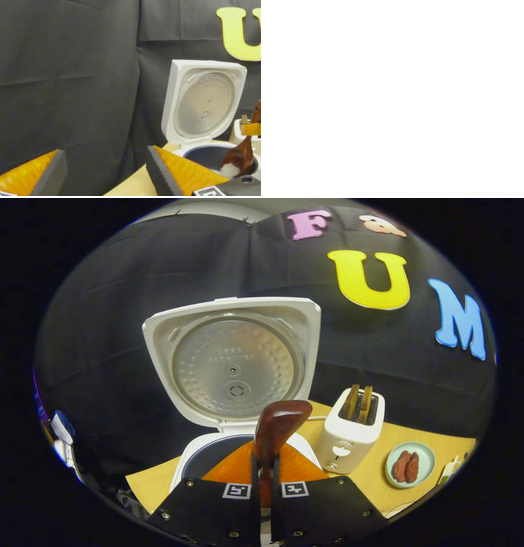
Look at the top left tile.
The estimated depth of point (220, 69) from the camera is 44 centimetres.
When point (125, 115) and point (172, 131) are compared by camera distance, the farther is point (125, 115).
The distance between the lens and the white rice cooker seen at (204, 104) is 49 centimetres.
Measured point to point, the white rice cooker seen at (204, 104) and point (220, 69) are 12 centimetres apart.
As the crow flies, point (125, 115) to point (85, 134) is 34 centimetres.
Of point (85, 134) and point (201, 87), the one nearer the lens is point (201, 87).
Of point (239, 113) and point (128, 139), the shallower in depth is point (239, 113).
